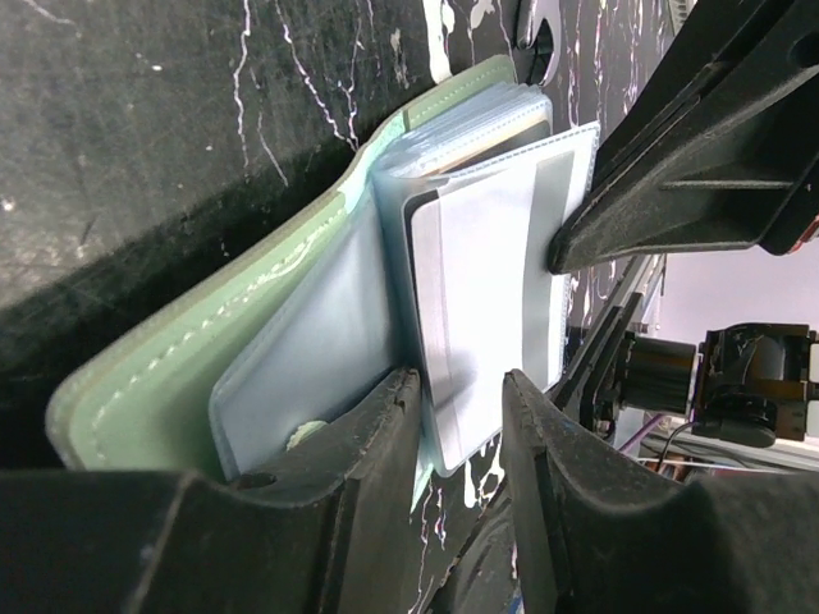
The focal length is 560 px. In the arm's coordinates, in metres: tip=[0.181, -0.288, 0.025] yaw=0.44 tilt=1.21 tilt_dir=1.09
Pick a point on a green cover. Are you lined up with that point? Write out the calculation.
Green cover: pixel (128, 421)
Where the gripper would land if lowered vertically: (458, 378)
Offset right in the picture ≈ -0.082 m
Offset up in the picture ≈ 0.022 m (measured in the arm's xy plane; from this camera angle, the point appears below the landing spot)
Picture right, in the arm's axes = (cos(yaw), sin(yaw)) = (cos(0.44), sin(0.44)) = (0.905, 0.426)
Picture up, in the arm's axes = (-sin(yaw), cos(yaw)) = (-0.426, 0.905)
Move = offset right × picture right + offset up × picture up = -0.082 × (0.905, 0.426) + 0.022 × (-0.426, 0.905) = (-0.084, -0.015) m
Goal = tip + move = (0.181, -0.288) + (-0.084, -0.015) = (0.097, -0.303) m
Distance to move = √((-0.084)² + (-0.015)²) = 0.085 m
Lined up (within 0.02 m)? 0.085 ≥ 0.02, so no
